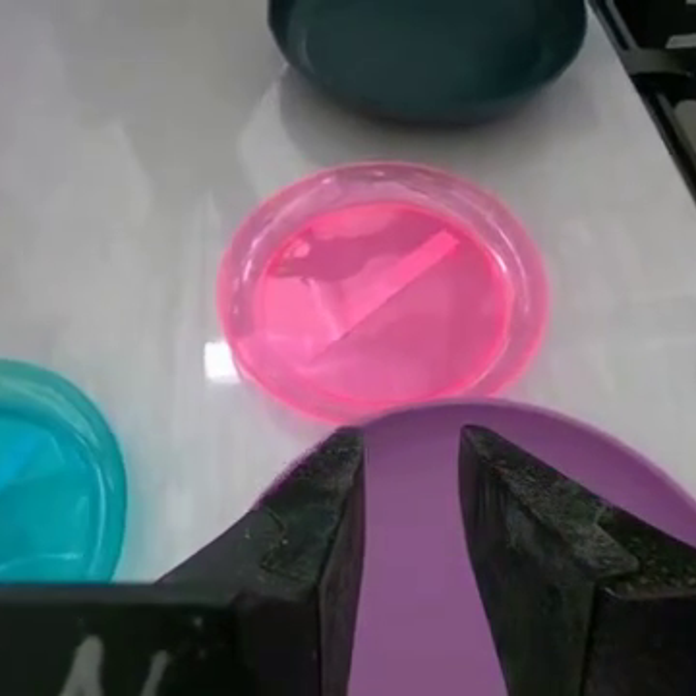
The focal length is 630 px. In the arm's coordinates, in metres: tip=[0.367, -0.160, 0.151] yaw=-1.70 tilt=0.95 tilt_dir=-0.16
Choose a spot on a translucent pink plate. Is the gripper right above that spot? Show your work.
Translucent pink plate: at (383, 296)
Spot straight below the gripper: (371, 628)
Offset right in the image ≈ 0.007 m
Offset up in the image ≈ 0.153 m
Image right, in the arm's axes = (cos(yaw), sin(yaw)) = (cos(-1.70), sin(-1.70)) = (-0.129, -0.992)
Image up, in the arm's axes = (-sin(yaw), cos(yaw)) = (0.992, -0.129)
Move = offset right × image right + offset up × image up = 0.007 × (-0.129, -0.992) + 0.153 × (0.992, -0.129) = (0.151, -0.027) m
New position = tip + move = (0.367, -0.160) + (0.151, -0.027) = (0.518, -0.187) m
Distance to move = √(0.151² + (-0.027)²) = 0.153 m
Lined up (within 0.02 m)? 0.153 ≥ 0.02, so no
